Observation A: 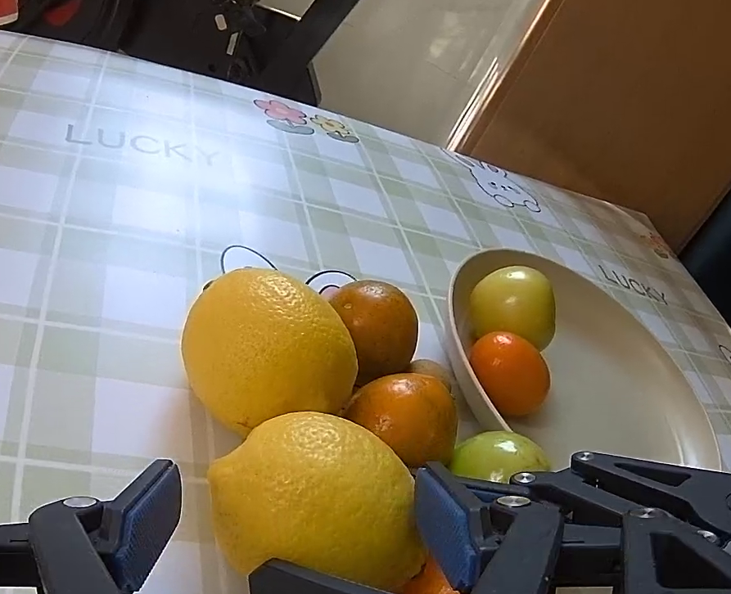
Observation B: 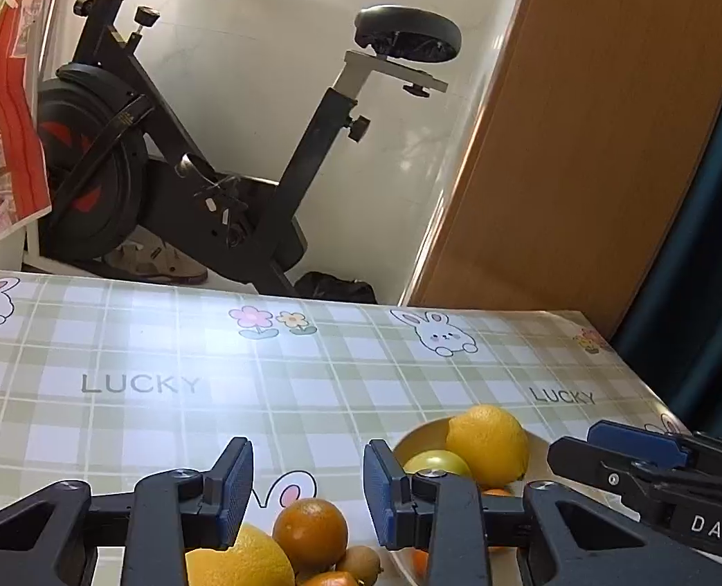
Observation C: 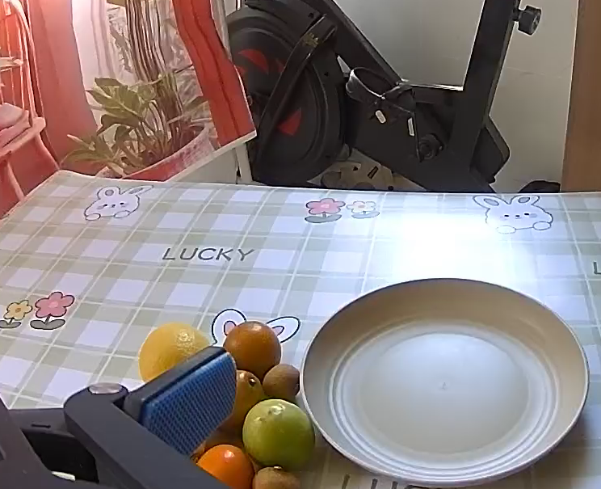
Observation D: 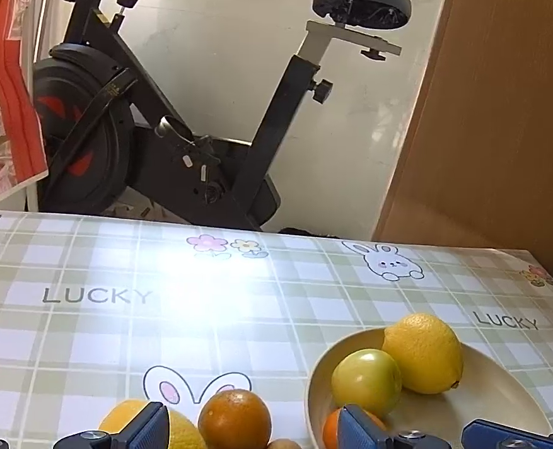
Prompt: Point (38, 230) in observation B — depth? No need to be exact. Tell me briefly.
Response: Roughly 1.09 m.

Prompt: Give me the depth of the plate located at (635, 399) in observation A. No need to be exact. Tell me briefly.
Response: Estimated at 0.35 m.

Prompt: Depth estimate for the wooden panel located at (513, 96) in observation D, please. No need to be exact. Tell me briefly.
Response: 0.59 m, roughly.

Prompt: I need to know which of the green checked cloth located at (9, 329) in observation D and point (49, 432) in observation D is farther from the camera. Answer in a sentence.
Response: The green checked cloth located at (9, 329) in observation D, it's more distant.

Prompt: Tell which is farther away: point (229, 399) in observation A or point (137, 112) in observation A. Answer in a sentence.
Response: That's point (137, 112) in observation A.

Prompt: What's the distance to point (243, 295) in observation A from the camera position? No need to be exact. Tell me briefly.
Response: About 0.20 m from the camera.

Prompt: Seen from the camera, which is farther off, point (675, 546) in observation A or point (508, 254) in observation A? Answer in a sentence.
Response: Point (508, 254) in observation A is the more distant one.

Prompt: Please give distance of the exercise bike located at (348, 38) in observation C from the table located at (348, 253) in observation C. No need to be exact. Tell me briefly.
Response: Around 0.82 m.

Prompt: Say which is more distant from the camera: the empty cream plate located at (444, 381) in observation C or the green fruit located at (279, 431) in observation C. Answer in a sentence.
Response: It would be the empty cream plate.

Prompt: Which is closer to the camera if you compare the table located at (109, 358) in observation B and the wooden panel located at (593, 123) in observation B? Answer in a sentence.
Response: The table is closer.

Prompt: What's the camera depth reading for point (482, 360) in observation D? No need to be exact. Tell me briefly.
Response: Somewhere near 0.34 m.

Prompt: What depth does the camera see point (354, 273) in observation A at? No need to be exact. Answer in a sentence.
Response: The depth is 0.32 m.

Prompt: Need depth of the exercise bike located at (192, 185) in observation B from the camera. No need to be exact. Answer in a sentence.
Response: The depth is 0.85 m.

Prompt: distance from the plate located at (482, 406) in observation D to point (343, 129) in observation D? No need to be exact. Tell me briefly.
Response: Roughly 1.15 m.

